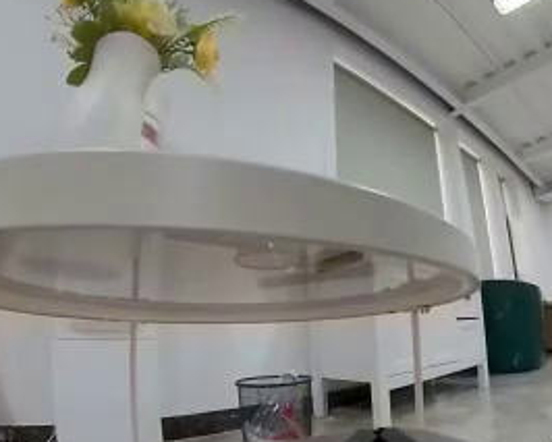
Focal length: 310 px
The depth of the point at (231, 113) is 1.75m.
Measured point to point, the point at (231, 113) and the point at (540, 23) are 2.87m apart.
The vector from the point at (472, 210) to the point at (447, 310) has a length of 2.34m.
